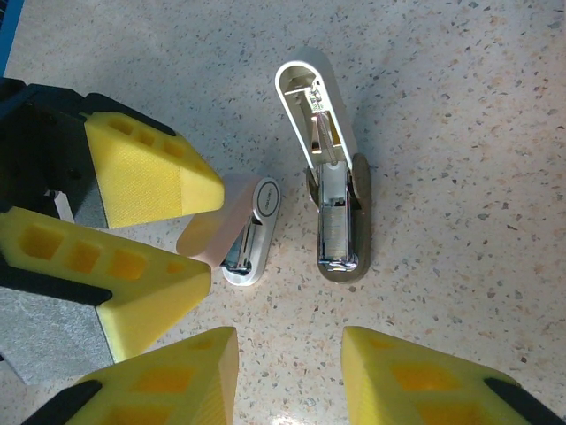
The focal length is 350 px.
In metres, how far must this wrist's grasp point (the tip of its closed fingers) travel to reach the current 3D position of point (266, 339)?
0.113

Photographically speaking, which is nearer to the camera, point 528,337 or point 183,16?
point 528,337

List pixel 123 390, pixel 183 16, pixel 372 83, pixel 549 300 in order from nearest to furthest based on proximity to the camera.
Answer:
pixel 123 390
pixel 549 300
pixel 372 83
pixel 183 16

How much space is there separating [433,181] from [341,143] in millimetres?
51

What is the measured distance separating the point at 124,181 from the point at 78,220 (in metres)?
0.037

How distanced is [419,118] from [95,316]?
0.558 feet

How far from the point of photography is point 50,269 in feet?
0.298

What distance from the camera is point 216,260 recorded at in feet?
0.577

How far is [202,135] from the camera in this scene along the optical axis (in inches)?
10.35

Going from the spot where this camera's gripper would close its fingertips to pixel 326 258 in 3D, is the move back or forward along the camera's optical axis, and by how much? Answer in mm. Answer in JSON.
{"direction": "forward", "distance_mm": 80}

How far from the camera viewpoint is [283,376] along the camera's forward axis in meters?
0.189

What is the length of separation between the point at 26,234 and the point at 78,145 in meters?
0.059

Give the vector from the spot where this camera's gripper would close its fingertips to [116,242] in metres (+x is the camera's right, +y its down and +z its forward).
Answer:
(-0.053, -0.027, 0.013)

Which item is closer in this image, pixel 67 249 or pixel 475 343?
pixel 67 249

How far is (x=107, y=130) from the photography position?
13.8 centimetres

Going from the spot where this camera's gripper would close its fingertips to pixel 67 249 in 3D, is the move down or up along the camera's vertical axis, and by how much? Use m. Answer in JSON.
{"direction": "up", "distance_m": 0.025}

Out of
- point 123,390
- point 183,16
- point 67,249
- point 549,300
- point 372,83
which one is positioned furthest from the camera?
point 183,16

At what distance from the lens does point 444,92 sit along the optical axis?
0.178m

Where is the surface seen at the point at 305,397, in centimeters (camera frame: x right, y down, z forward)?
(1.1, 9.5, 18.0)

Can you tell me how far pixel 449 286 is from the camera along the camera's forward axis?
0.158 m

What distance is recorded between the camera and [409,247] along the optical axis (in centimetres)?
17.1

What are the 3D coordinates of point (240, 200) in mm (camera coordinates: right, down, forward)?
(-24, -8, 187)

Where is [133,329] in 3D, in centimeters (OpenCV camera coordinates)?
(-4.5, 3.4, 10.2)

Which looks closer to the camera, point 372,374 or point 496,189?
point 372,374

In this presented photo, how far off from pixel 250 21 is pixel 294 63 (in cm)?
15.3

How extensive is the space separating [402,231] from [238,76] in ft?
0.549

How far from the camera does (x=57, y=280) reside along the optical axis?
0.294 ft
